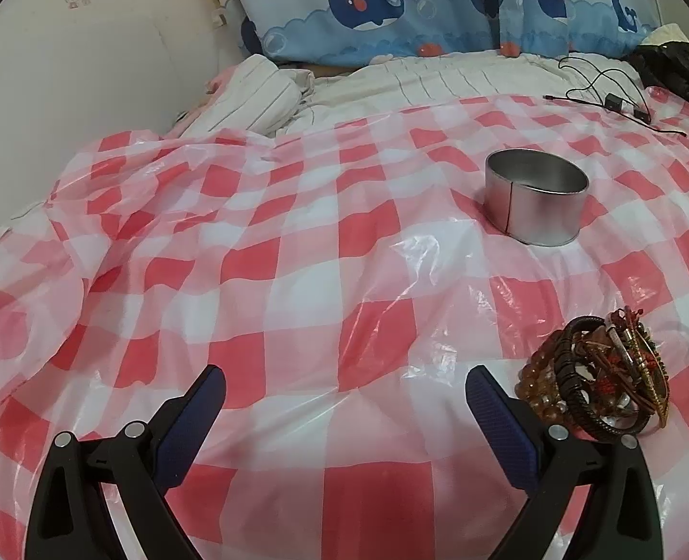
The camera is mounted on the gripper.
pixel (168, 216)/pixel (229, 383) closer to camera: Pixel (229, 383).
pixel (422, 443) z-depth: 12.8 cm.
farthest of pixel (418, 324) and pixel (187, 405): Pixel (418, 324).
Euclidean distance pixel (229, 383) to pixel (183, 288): 12.5 cm.
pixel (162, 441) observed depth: 6.0 cm.
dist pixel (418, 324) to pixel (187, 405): 13.6 cm.
